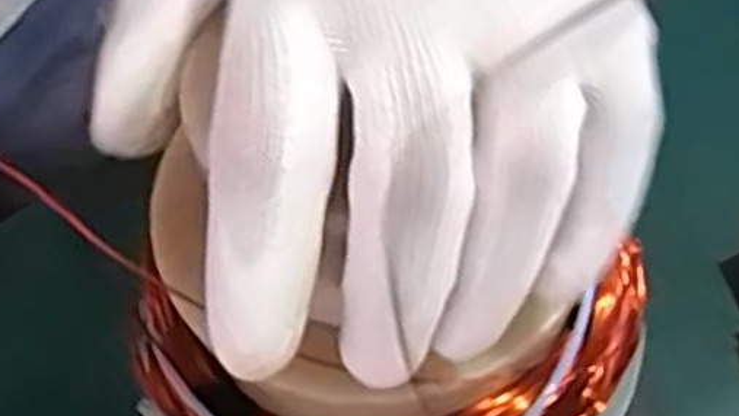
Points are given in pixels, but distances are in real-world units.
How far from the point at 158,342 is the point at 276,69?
0.395ft

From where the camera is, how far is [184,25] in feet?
0.71

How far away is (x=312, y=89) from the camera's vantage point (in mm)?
174

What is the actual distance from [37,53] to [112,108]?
331 millimetres

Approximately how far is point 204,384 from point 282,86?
120 millimetres

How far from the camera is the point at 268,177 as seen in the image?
0.560 feet

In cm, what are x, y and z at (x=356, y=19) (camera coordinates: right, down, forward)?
(-0.2, -3.4, 17.5)

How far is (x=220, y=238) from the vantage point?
176 millimetres

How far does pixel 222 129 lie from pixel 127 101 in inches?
1.97

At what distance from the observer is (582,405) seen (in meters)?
0.27

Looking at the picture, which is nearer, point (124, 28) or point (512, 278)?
point (512, 278)

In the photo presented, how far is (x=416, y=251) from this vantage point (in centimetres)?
17.6

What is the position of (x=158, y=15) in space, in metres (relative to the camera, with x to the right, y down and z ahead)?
(-0.045, -0.041, 0.217)

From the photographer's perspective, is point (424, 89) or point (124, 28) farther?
point (124, 28)

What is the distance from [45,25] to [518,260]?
40.5cm

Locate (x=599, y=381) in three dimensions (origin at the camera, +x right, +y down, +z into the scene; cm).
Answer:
(6.8, 5.1, 27.1)

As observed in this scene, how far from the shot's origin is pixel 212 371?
26.4 centimetres

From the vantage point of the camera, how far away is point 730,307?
0.45 meters

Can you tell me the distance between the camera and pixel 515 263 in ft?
0.61

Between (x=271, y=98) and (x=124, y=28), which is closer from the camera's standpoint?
(x=271, y=98)
